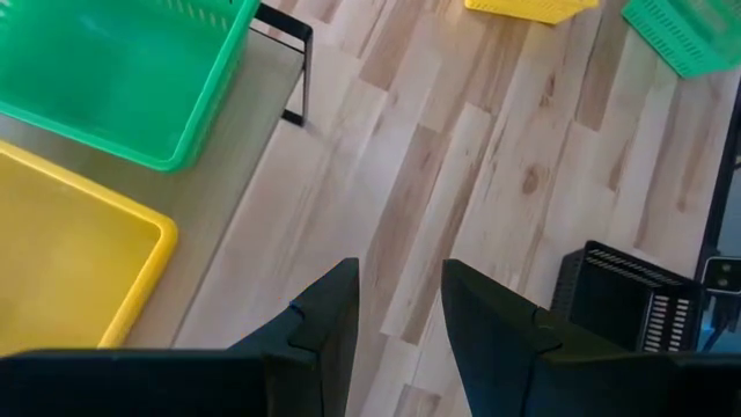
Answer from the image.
lateral move to align with the yellow basket at 86,242	18.6 centimetres left.
jaw tips to the yellow basket at 86,242 forward along the gripper's axis	10.9 centimetres.
